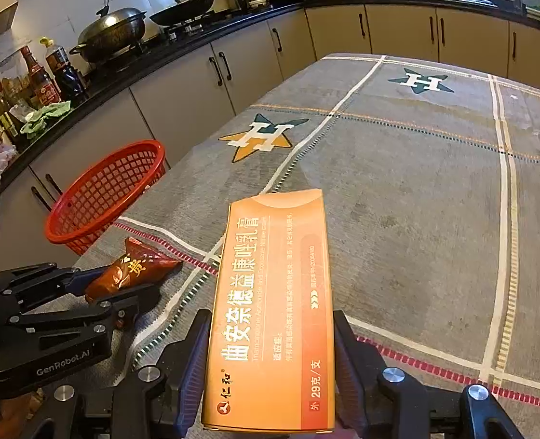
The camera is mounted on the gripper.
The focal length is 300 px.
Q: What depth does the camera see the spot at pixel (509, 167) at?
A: It's 21.6 centimetres away.
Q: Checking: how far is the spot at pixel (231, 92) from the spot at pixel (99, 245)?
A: Around 104.9 centimetres.
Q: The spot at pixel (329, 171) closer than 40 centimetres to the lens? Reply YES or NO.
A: YES
